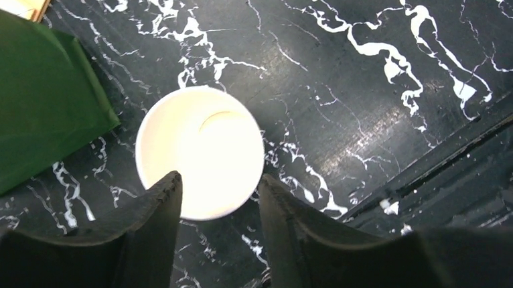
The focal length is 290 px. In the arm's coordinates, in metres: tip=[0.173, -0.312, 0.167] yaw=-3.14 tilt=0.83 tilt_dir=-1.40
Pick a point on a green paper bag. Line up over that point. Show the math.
Green paper bag: pixel (29, 109)
Going straight down, the gripper lands at: (248, 153)
Gap right in the image ≈ -0.145 m
Gap up in the image ≈ 0.039 m
Image right, in the arm's axes = (cos(yaw), sin(yaw)) = (cos(-3.14), sin(-3.14)) = (-1.000, -0.002)
Image up, in the arm's axes = (-sin(yaw), cos(yaw)) = (0.002, -1.000)
Move = gap right * image right + gap up * image up = -0.145 * (-1.000, -0.002) + 0.039 * (0.002, -1.000) = (0.145, -0.039) m
Target = tip + move = (0.173, -0.312) + (0.145, -0.039) = (0.318, -0.351) m
Distance to move = sqrt(0.145^2 + (-0.039)^2) = 0.150 m
Lined up already (within 0.02 m)? 0.150 >= 0.02, so no
